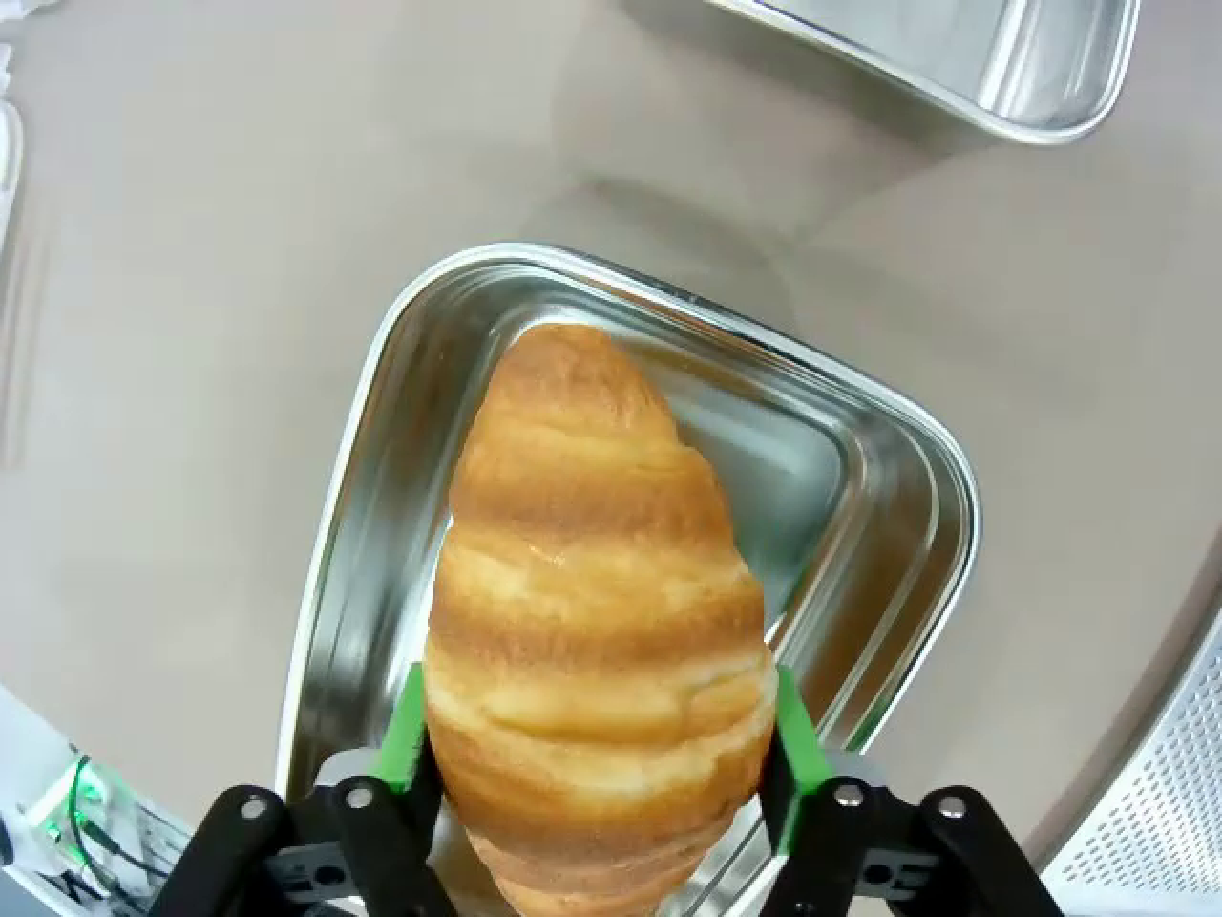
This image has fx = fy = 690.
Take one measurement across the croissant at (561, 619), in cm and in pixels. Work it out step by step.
True span ≈ 5.5 cm
Edges: (428, 619), (764, 619)
Span in the image = 764 - 428 = 336 px
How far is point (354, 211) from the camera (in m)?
0.173
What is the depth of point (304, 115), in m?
0.166
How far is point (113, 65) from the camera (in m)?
0.164
